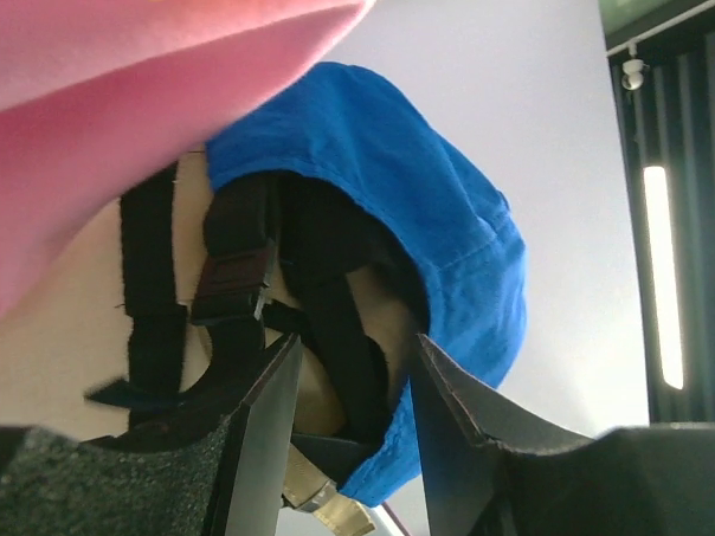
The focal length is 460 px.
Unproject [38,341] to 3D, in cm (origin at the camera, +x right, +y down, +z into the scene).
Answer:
(-10.9, 2.5, 15.5)

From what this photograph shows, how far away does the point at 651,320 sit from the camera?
2.525 meters

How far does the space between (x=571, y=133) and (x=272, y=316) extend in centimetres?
75.1

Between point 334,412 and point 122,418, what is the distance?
0.074 m

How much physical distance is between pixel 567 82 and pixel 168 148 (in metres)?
0.775

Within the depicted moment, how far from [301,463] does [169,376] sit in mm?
57

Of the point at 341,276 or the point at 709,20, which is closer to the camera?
the point at 341,276

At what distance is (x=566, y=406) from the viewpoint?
83.9 cm

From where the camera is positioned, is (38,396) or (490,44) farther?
(490,44)

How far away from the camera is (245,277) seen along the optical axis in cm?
14.7

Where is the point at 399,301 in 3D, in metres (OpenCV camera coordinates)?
(0.016, 0.012, 0.170)

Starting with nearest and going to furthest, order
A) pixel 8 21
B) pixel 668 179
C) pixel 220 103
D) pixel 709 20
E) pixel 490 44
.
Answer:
pixel 8 21, pixel 220 103, pixel 490 44, pixel 709 20, pixel 668 179

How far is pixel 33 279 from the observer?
15.2 cm

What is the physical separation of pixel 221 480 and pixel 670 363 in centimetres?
296.9

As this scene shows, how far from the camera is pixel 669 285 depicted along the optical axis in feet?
7.691

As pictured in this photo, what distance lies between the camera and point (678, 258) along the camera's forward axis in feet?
7.370

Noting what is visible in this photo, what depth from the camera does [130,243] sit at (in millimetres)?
155

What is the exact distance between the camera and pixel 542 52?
73.5cm

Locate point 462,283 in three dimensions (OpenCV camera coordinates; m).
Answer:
(0.039, 0.006, 0.171)

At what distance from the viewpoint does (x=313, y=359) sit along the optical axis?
0.165m

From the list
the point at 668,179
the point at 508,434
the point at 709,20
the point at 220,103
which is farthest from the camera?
the point at 668,179

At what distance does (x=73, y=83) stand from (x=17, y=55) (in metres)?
0.011

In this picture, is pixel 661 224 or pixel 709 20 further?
pixel 661 224
